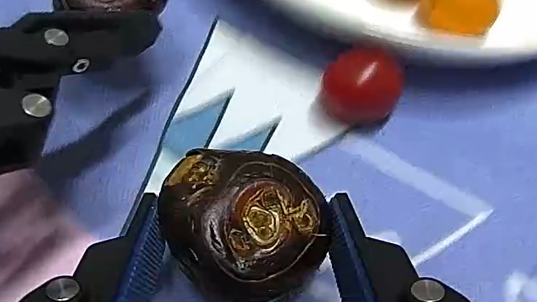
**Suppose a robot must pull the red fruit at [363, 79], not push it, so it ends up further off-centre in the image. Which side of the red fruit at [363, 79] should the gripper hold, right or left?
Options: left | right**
right

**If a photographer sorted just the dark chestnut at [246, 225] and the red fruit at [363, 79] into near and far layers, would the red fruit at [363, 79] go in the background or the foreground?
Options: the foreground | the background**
the background

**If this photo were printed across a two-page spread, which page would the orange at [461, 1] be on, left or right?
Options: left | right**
right

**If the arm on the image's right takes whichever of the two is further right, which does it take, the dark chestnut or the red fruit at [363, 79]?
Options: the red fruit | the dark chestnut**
the red fruit

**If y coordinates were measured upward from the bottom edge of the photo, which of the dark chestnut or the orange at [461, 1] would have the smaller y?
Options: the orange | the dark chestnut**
the dark chestnut

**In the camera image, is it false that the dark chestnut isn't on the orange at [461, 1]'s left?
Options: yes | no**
yes

